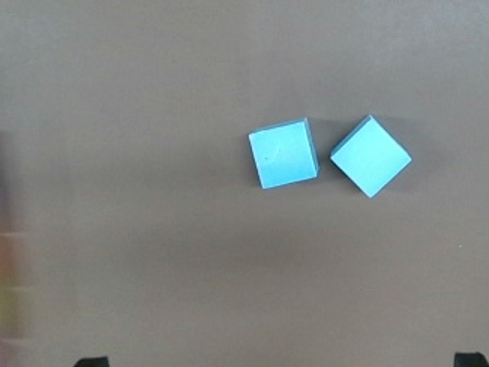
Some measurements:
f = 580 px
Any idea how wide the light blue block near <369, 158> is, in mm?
64 mm
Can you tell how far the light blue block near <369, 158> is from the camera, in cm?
60.8 cm
